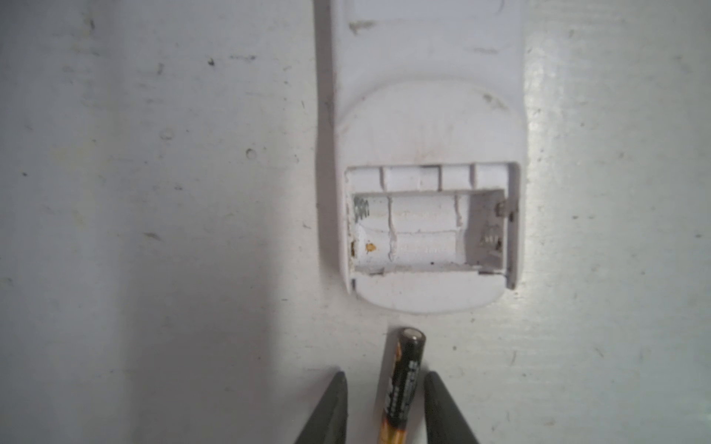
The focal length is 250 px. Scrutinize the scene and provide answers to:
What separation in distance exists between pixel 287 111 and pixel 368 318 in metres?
0.07

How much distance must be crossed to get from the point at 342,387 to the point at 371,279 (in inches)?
1.44

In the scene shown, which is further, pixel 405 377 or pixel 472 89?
pixel 405 377

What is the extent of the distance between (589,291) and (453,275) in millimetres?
54

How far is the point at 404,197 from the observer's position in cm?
8.4

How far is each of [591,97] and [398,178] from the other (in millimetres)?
68

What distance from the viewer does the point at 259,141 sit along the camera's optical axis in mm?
86

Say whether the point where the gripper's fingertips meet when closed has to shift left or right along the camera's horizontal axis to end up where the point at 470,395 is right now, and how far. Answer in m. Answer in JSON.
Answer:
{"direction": "right", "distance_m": 0.036}

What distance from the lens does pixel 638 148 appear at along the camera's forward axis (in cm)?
8.3

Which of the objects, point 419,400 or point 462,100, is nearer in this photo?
point 462,100

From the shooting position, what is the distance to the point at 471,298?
0.08 metres

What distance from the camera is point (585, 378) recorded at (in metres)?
0.10

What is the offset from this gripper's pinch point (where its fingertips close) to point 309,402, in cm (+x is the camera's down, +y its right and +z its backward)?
(1.0, -2.8, -0.5)

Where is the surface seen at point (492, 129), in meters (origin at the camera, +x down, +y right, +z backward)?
(-0.030, 0.033, -0.073)

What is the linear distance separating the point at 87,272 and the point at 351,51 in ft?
0.40

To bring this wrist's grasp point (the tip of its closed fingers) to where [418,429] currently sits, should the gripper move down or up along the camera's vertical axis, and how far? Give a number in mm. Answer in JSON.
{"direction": "down", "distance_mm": 20}

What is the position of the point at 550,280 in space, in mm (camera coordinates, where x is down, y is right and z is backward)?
(13, 61, -90)

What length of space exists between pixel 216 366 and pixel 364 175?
3.62 inches

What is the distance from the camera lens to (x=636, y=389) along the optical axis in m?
0.10

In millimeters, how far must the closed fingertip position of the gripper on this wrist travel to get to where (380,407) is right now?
12

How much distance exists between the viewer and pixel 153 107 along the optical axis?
0.09 metres

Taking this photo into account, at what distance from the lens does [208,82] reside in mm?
84

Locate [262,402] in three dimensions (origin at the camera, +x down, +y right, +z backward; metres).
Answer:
(0.061, -0.047, -0.100)

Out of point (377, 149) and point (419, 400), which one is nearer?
point (377, 149)

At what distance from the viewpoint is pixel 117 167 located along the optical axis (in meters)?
0.09
